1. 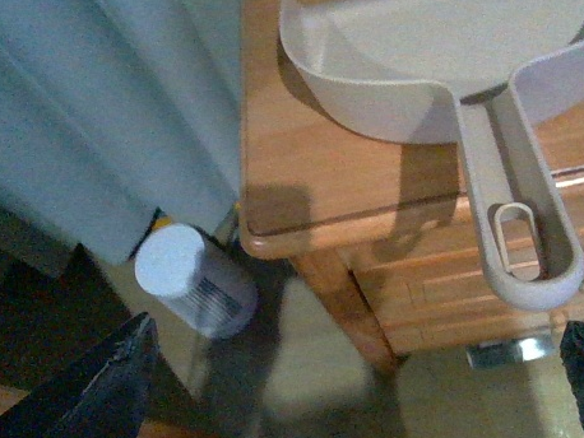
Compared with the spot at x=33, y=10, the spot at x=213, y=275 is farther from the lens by 9.3 inches.
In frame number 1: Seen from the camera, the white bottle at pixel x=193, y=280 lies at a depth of 28.1 inches.
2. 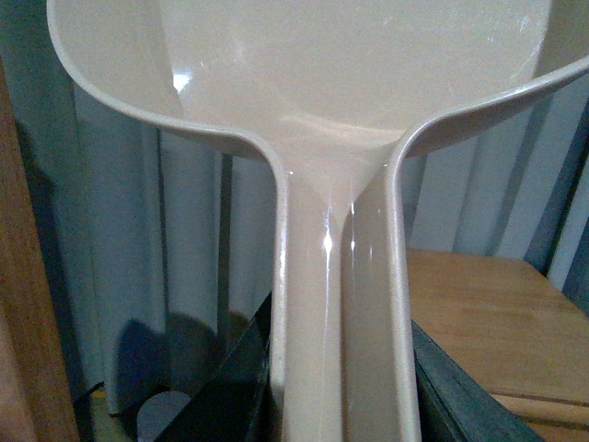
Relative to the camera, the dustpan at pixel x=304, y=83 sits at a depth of 6.8 inches.
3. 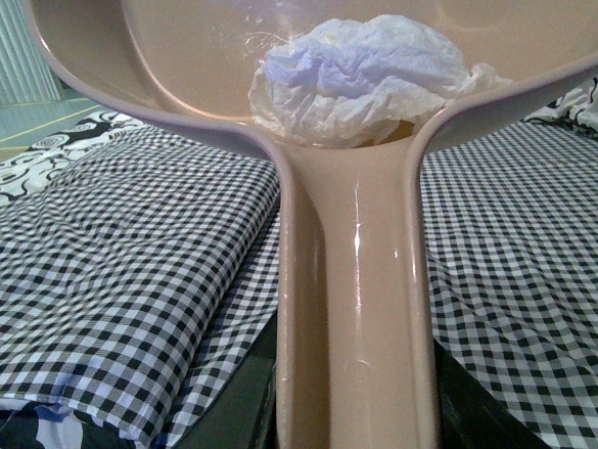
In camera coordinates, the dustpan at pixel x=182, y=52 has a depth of 7.3 inches.
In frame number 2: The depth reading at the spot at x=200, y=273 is 30.2 inches.
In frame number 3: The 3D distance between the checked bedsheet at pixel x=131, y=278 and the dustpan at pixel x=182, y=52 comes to 14.3 inches.
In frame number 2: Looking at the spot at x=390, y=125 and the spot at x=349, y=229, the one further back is the spot at x=390, y=125.
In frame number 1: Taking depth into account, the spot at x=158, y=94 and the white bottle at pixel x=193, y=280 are 10.0 inches apart.
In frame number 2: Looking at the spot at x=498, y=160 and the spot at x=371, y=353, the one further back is the spot at x=498, y=160.
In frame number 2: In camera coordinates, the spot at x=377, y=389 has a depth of 2.9 inches.
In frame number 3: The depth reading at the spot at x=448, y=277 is 22.3 inches.
